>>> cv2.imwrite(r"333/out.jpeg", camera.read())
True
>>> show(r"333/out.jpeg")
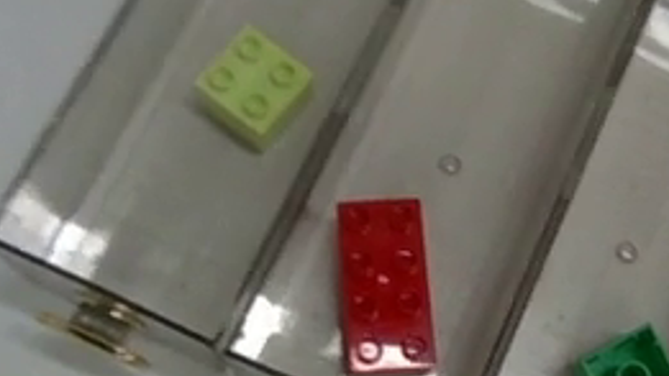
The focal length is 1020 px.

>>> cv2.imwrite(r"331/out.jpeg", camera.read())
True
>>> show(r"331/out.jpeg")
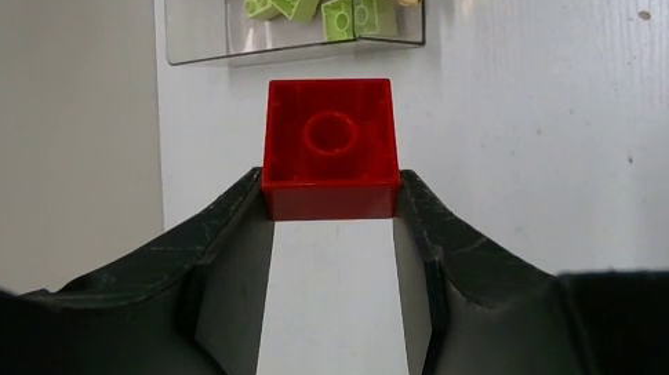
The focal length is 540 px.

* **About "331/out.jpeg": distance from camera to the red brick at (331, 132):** 133 mm
